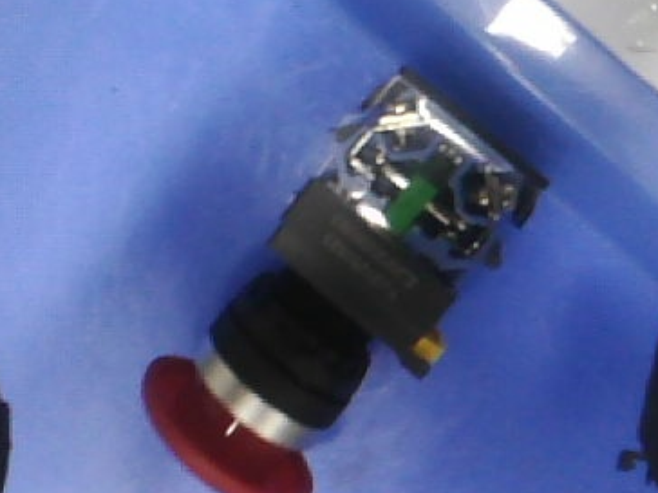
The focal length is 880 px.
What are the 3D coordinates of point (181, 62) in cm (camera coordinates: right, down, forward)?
(-3.1, -3.9, 18.6)

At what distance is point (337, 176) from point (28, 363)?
9.1cm

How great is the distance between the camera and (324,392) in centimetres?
15.9

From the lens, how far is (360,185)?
0.504 feet

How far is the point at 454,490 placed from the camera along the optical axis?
0.188 meters

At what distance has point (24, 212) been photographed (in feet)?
0.643

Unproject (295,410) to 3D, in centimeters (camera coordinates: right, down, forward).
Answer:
(-0.6, 2.9, 15.8)

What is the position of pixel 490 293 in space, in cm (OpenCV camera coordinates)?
(3.3, 1.0, 18.2)

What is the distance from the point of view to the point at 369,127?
0.153 m

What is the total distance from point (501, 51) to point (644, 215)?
40 mm

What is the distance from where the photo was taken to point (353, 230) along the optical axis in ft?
0.504

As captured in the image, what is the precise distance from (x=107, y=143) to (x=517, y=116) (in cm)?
8.8

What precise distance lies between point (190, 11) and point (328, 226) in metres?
0.062

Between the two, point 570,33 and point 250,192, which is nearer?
point 570,33

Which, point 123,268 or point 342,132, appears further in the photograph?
point 123,268

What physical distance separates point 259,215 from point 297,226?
0.033 metres

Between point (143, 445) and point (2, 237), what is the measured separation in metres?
0.055

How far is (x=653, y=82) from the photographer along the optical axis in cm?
17.3

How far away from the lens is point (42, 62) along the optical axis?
191mm

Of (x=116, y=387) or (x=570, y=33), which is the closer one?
(x=570, y=33)

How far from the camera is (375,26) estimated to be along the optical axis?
17.4 cm
